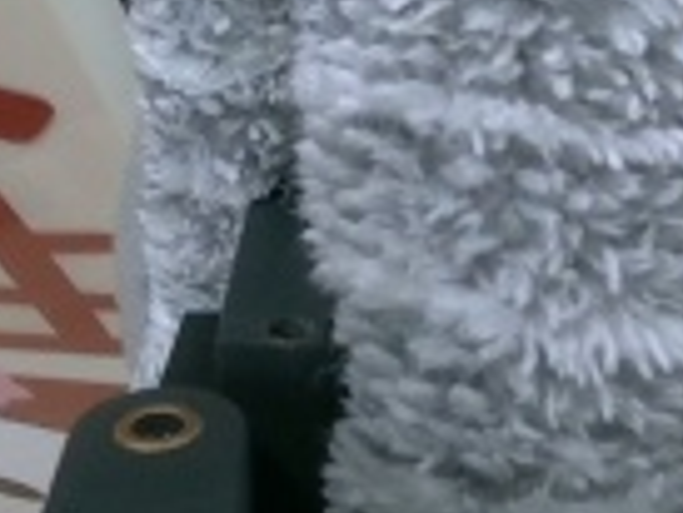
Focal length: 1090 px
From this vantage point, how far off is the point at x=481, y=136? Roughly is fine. about 7 centimetres
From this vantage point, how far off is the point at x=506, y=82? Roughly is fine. about 7 centimetres
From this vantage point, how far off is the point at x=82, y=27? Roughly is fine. about 9 centimetres
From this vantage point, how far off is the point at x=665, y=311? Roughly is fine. about 7 centimetres
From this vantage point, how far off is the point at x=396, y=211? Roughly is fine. about 8 centimetres
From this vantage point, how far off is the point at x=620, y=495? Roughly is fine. about 8 centimetres
